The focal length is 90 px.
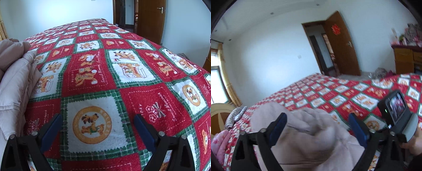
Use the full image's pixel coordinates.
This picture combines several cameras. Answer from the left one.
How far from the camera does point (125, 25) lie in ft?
10.206

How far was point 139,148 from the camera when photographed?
8.3 cm

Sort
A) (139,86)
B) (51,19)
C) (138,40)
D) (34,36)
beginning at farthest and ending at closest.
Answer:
(51,19) > (34,36) > (138,40) > (139,86)

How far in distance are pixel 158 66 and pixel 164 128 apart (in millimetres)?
153

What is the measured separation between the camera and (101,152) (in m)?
0.082

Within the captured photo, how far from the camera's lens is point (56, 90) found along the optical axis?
0.476 ft

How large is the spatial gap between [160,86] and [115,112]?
10.1 centimetres

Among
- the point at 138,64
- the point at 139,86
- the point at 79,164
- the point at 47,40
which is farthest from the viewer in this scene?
the point at 47,40

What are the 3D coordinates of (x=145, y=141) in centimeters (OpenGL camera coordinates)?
(4.1, -5.4, -7.2)

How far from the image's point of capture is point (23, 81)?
0.100 metres

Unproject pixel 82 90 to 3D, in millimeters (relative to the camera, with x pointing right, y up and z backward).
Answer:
(-37, -8, -144)

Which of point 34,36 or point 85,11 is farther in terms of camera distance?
point 85,11

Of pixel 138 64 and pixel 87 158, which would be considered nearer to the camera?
pixel 87 158

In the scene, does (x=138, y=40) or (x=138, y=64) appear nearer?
(x=138, y=64)

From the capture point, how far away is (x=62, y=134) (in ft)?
0.308

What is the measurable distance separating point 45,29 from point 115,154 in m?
2.282

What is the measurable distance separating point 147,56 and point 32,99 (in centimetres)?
29.3

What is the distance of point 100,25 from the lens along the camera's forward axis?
0.551 metres

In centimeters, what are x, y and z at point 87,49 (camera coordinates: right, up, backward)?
(-5.1, 10.5, -25.0)

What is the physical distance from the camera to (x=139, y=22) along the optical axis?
1905mm

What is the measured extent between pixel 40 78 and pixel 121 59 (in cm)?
19.2

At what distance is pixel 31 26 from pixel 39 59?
6.890ft

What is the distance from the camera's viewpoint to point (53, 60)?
0.218 m
